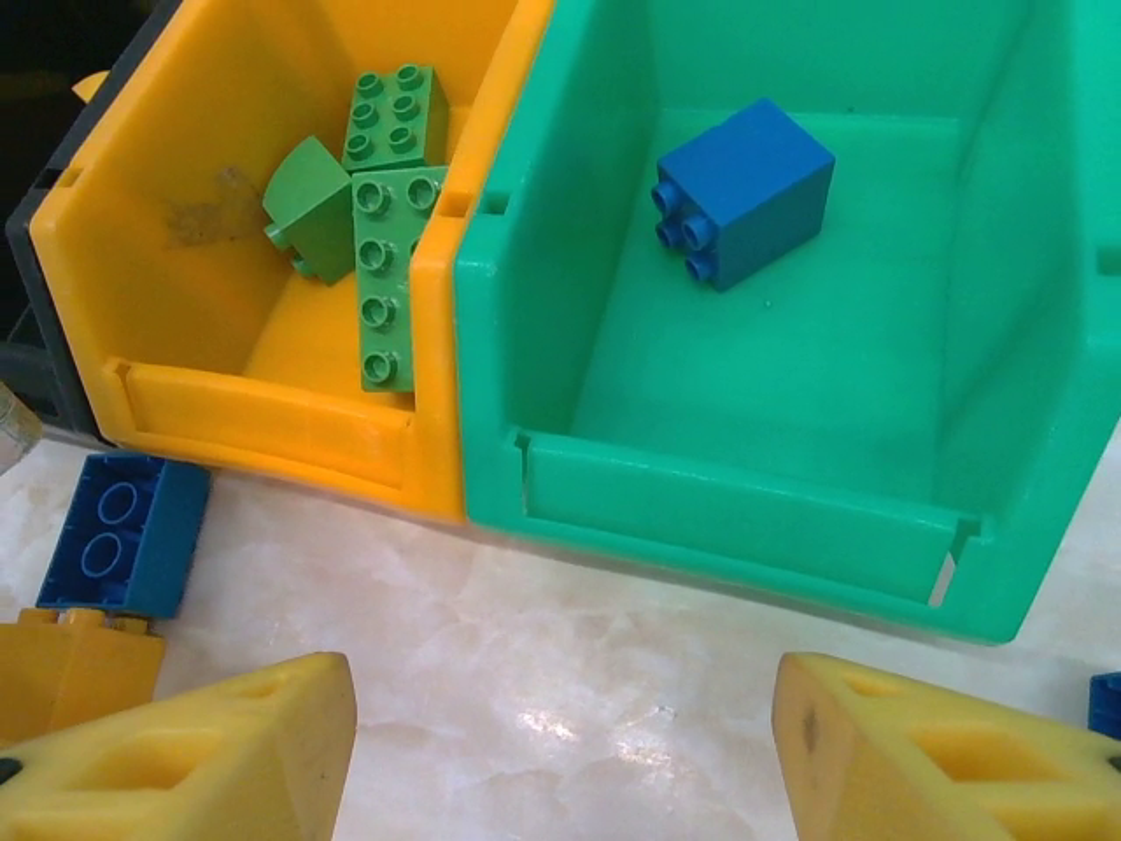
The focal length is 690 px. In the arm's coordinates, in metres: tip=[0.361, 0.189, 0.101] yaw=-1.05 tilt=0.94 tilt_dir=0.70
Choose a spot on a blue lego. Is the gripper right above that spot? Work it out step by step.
Blue lego: at (741, 193)
Spot straight below the gripper: (647, 726)
Gap right in the picture ≈ 0.039 m
Gap up in the picture ≈ 0.132 m
Picture right, in the arm's axes = (cos(yaw), sin(yaw)) = (cos(-1.05), sin(-1.05)) = (0.498, -0.867)
Picture up, in the arm's axes = (-sin(yaw), cos(yaw)) = (0.867, 0.498)
Move = gap right × picture right + gap up × picture up = 0.039 × (0.498, -0.867) + 0.132 × (0.867, 0.498) = (0.134, 0.032) m
Target = tip + move = (0.361, 0.189) + (0.134, 0.032) = (0.495, 0.221) m
Length of the move = √(0.134² + 0.032²) = 0.138 m
Lined up (within 0.02 m)? 0.138 ≥ 0.02, so no
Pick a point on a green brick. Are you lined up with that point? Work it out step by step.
Green brick: at (305, 202)
Spot straight below the gripper: (647, 726)
Gap right in the picture ≈ -0.096 m
Gap up in the picture ≈ 0.156 m
Picture right, in the arm's axes = (cos(yaw), sin(yaw)) = (cos(-1.05), sin(-1.05)) = (0.498, -0.867)
Picture up, in the arm's axes = (-sin(yaw), cos(yaw)) = (0.867, 0.498)
Move = gap right × picture right + gap up × picture up = -0.096 × (0.498, -0.867) + 0.156 × (0.867, 0.498) = (0.087, 0.161) m
Target = tip + move = (0.361, 0.189) + (0.087, 0.161) = (0.448, 0.350) m
Length of the move = √(0.087² + 0.161²) = 0.183 m
Lined up (within 0.02 m)? 0.183 ≥ 0.02, so no
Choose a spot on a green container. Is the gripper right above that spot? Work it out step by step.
Green container: at (866, 430)
Spot straight below the gripper: (647, 726)
Gap right in the picture ≈ 0.065 m
Gap up in the picture ≈ 0.072 m
Picture right, in the arm's axes = (cos(yaw), sin(yaw)) = (cos(-1.05), sin(-1.05)) = (0.498, -0.867)
Picture up, in the arm's axes = (-sin(yaw), cos(yaw)) = (0.867, 0.498)
Move = gap right × picture right + gap up × picture up = 0.065 × (0.498, -0.867) + 0.072 × (0.867, 0.498) = (0.095, -0.020) m
Target = tip + move = (0.361, 0.189) + (0.095, -0.020) = (0.456, 0.169) m
Length of the move = √(0.095² + (-0.020)²) = 0.097 m
Lined up (within 0.02 m)? 0.097 ≥ 0.02, so no
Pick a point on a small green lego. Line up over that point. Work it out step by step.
Small green lego: at (398, 113)
Spot straight below the gripper: (647, 726)
Gap right in the picture ≈ -0.073 m
Gap up in the picture ≈ 0.202 m
Picture right, in the arm's axes = (cos(yaw), sin(yaw)) = (cos(-1.05), sin(-1.05)) = (0.498, -0.867)
Picture up, in the arm's axes = (-sin(yaw), cos(yaw)) = (0.867, 0.498)
Move = gap right × picture right + gap up × picture up = -0.073 × (0.498, -0.867) + 0.202 × (0.867, 0.498) = (0.139, 0.164) m
Target = tip + move = (0.361, 0.189) + (0.139, 0.164) = (0.500, 0.353) m
Length of the move = √(0.139² + 0.164²) = 0.215 m
Already lined up (within 0.02 m)? 0.215 ≥ 0.02, so no
